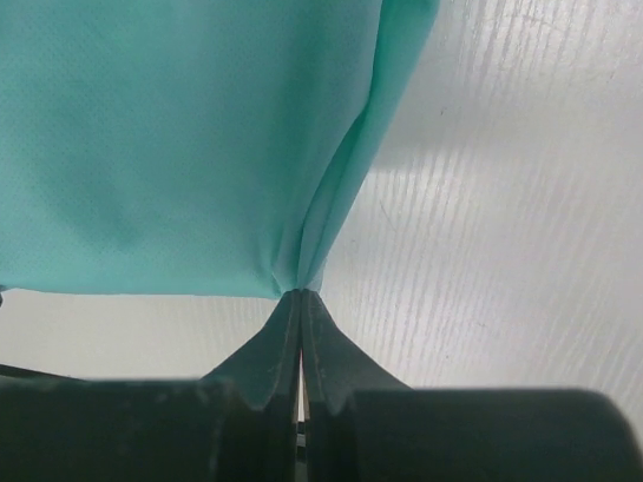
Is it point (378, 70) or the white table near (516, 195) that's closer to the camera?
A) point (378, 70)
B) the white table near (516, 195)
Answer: A
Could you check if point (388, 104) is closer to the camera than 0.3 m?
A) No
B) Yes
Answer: B
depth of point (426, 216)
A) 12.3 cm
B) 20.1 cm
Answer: B
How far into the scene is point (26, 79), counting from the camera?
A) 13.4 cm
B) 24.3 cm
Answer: A
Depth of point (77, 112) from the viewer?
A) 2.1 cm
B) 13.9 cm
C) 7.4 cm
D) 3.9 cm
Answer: B
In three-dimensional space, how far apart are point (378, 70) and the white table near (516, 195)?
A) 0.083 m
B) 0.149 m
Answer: A
